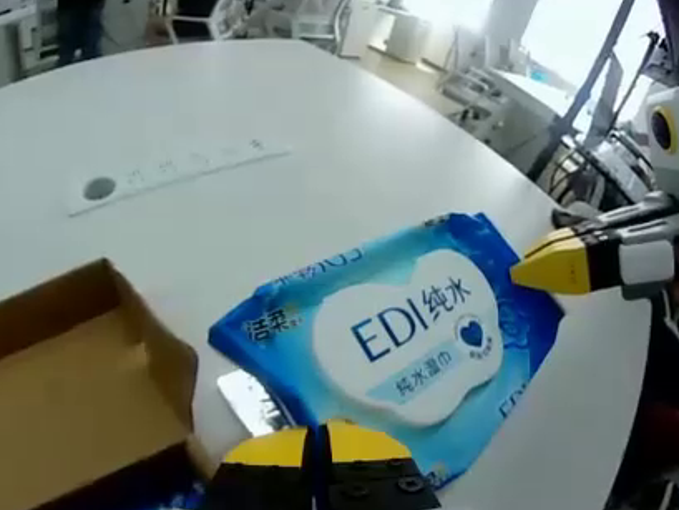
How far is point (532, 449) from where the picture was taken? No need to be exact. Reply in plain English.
Looks like 242 millimeters.
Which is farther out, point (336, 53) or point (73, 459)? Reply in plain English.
Point (336, 53) is farther.
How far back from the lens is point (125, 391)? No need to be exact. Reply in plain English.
144 millimeters from the camera.
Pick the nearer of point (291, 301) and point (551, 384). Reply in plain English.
Point (291, 301), I think.
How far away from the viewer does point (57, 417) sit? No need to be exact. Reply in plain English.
122 millimeters.
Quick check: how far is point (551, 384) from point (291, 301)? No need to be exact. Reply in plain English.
Close to 309 millimeters.
